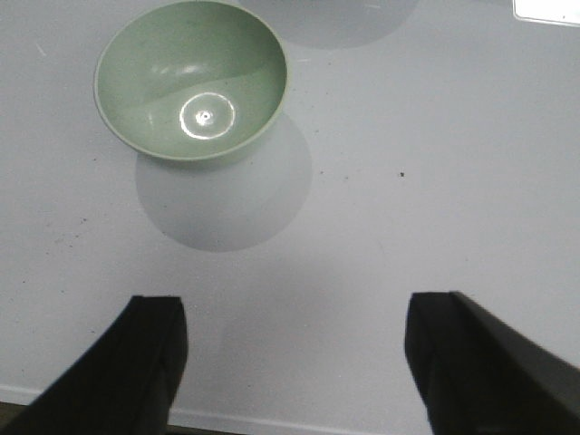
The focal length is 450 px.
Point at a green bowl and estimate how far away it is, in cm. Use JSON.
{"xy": [192, 77], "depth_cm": 38.3}
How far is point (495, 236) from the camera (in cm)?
33.1
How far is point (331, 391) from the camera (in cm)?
29.0
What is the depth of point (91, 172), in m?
0.345
